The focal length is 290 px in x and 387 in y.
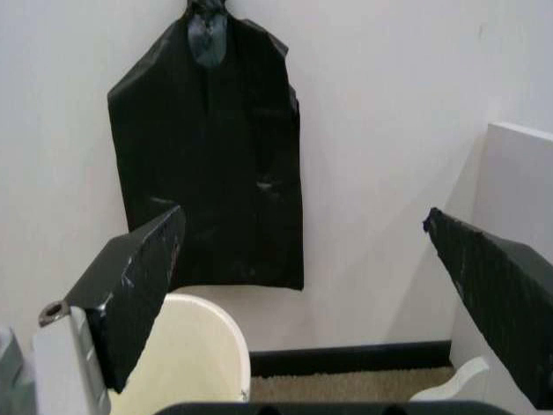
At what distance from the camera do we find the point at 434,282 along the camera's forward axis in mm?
616

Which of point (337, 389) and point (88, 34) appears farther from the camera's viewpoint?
point (337, 389)

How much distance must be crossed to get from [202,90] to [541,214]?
0.545 m

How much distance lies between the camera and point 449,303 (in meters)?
0.631

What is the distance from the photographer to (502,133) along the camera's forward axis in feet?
1.714

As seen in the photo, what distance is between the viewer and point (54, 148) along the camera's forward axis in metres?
0.521

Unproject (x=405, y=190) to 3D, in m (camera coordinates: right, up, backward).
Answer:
(0.251, 0.024, -0.561)

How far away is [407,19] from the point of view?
0.484m

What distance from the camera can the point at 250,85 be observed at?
1.461ft

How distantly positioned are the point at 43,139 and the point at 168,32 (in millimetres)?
294

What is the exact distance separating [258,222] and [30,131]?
434mm

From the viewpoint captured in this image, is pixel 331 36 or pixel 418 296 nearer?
pixel 331 36

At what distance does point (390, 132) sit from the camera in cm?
53.1

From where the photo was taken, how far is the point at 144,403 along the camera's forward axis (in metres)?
0.413

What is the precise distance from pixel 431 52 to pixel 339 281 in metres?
0.364

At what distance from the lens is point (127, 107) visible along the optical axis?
0.434 metres

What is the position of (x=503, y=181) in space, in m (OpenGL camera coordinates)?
(0.411, 0.035, -0.520)

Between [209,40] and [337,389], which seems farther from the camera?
[337,389]

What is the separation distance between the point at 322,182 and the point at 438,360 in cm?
42.9

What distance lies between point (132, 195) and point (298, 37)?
1.120 ft

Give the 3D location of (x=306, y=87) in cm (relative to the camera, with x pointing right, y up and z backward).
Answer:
(5.3, 15.8, -50.7)
